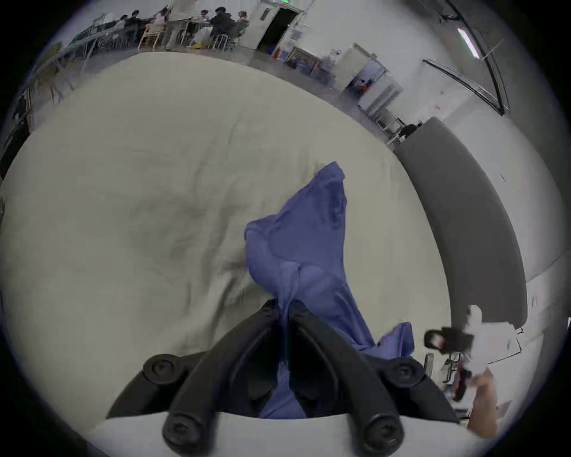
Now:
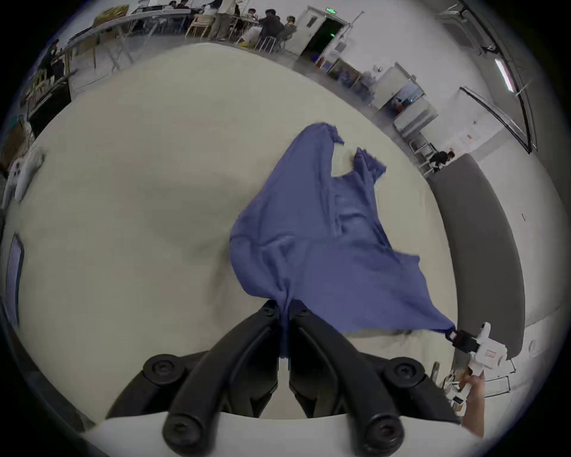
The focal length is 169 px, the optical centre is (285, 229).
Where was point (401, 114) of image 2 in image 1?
[365, 93]
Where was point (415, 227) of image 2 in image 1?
[378, 205]
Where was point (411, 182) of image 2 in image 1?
[372, 156]
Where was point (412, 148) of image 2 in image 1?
[380, 126]
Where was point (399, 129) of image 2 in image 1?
[365, 109]
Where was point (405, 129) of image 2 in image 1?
[370, 107]
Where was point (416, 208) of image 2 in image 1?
[380, 184]
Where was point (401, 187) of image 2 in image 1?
[357, 163]
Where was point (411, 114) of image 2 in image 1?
[375, 92]
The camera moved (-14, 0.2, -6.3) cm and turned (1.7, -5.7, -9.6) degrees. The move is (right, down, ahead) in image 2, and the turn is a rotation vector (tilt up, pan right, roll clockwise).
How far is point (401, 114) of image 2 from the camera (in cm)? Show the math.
In image 1: (365, 93)
Lens distortion: too large to triangulate
Depth: about 449.5 cm
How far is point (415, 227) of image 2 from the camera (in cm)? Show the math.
In image 1: (378, 205)
Lens distortion: too large to triangulate
Depth: about 52.0 cm
